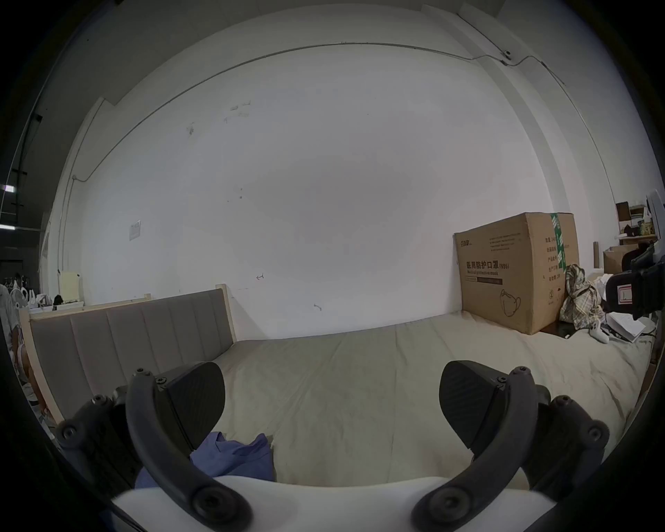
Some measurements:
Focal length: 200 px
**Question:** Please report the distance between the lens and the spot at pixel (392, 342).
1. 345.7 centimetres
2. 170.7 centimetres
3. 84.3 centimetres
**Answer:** 3

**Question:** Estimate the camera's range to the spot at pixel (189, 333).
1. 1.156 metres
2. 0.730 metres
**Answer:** 2

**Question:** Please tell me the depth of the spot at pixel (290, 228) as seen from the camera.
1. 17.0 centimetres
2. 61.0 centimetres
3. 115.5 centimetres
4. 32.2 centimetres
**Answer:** 3

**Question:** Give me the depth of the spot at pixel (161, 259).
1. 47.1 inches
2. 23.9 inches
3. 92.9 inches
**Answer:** 1

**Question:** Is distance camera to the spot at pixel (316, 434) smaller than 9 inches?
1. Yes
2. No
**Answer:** 2

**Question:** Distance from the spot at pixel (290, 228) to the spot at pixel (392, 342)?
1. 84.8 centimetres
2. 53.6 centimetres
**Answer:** 1

